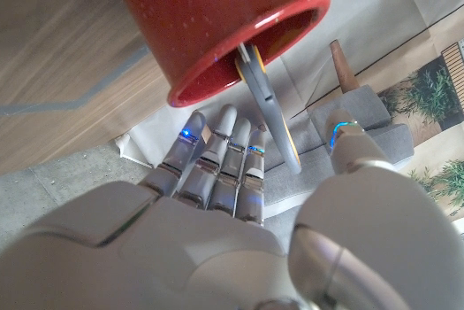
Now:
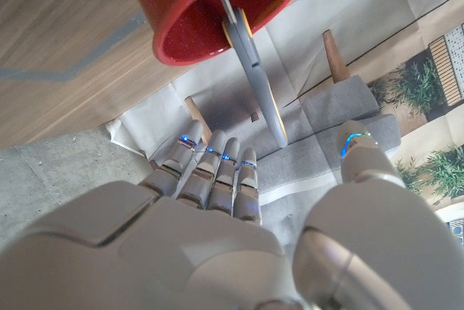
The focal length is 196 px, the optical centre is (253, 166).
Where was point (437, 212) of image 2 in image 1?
[455, 222]
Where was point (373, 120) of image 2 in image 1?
[384, 131]
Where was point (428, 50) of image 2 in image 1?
[441, 57]
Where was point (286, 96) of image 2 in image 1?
[294, 107]
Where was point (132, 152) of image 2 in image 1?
[140, 165]
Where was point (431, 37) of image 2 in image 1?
[444, 44]
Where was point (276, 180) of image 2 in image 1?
[284, 191]
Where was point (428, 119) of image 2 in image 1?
[442, 127]
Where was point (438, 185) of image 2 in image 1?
[455, 195]
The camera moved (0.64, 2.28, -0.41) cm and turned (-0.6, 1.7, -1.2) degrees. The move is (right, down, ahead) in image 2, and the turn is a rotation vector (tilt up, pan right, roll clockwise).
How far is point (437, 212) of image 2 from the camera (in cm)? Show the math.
Same point in image 1: (455, 222)
Lens distortion: small
Corrected for the turn = (455, 222) rotated by (0.6, -1.7, 1.2) degrees = (442, 222)
Disparity in y = 222 − 212 = 10 px
Pixels from centre = 222 − 166 = 56 px
Depth = (focal length × move down − pixels from centre × move ahead) / disparity = (196 × 2.28 − 56 × (-0.41)) / 10 = (446.88 − (-22.96)) / 10 = 469.84 / 10 = 47.0 cm
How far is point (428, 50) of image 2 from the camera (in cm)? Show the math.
Same point in image 1: (441, 57)
Lens distortion: small, but non-square pixels can throw off triangulation
Depth ≈ 37.9 cm
